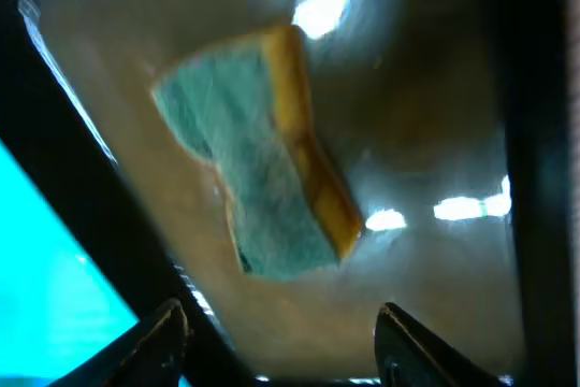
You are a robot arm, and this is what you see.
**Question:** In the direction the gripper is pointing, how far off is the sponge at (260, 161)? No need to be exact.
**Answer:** roughly 5 cm

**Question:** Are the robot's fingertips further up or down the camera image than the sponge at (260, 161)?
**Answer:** down

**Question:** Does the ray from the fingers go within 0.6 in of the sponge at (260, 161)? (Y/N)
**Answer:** N

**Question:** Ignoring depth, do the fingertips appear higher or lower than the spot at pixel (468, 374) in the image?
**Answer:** higher

